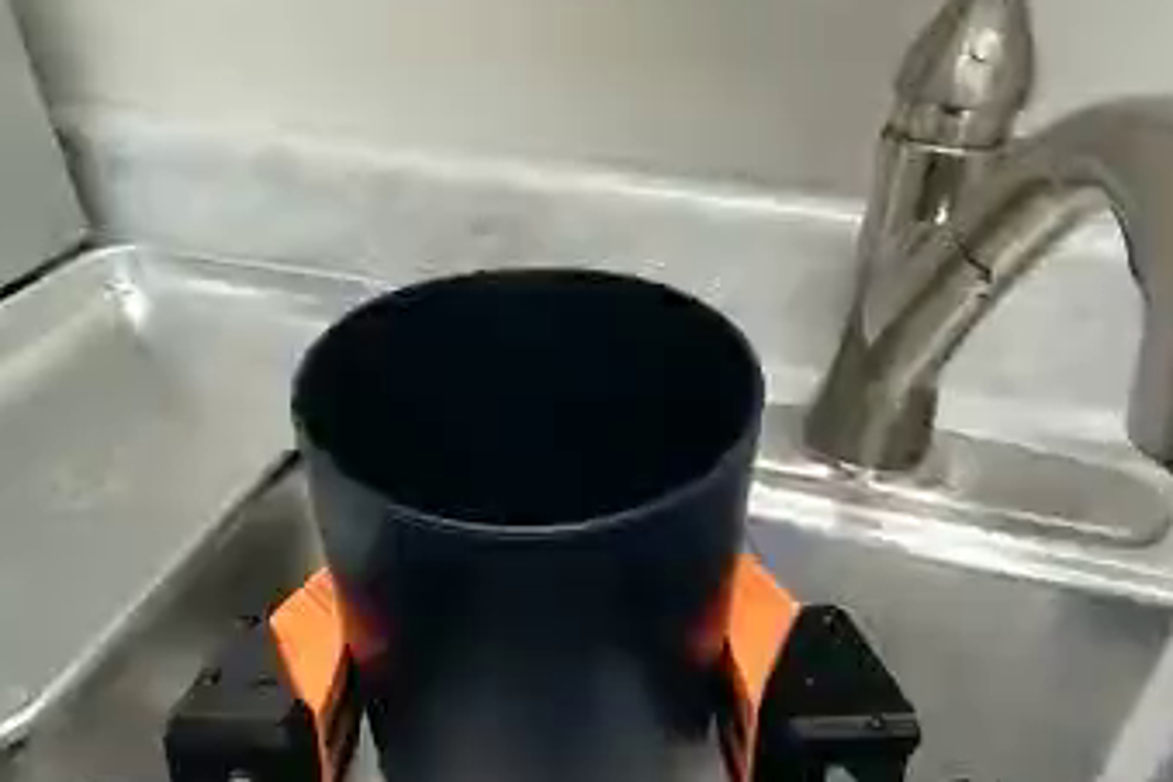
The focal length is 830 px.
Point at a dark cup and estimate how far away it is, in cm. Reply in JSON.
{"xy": [524, 444], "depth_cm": 18.9}
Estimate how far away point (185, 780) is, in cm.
12.1
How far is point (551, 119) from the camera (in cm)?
45.5
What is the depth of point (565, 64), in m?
0.436
